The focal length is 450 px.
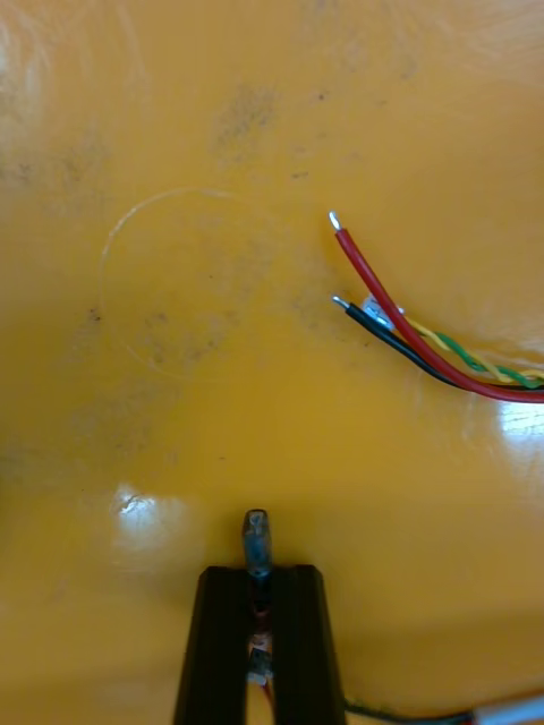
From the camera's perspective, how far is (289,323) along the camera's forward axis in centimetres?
7.4

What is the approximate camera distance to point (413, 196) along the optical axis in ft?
0.22

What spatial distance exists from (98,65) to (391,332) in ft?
0.19

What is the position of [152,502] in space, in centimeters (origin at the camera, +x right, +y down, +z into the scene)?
(-2.2, 2.8, 8.8)

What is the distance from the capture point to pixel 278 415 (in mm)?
81

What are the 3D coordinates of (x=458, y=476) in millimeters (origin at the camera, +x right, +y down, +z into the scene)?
(38, 22, 87)

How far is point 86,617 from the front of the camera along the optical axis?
99mm

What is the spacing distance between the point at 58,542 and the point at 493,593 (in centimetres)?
9.5

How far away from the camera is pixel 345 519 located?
90 millimetres

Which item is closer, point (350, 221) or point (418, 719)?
point (350, 221)

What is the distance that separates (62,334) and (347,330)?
0.05 m

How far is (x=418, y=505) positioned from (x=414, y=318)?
40mm

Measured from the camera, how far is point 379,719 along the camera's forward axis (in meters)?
0.12

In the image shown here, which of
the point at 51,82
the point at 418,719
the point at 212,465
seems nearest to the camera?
the point at 51,82

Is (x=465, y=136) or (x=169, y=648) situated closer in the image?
(x=465, y=136)

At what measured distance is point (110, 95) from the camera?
0.198 ft

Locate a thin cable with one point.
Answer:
[258, 538]

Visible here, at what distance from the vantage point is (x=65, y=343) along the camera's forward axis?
0.07m
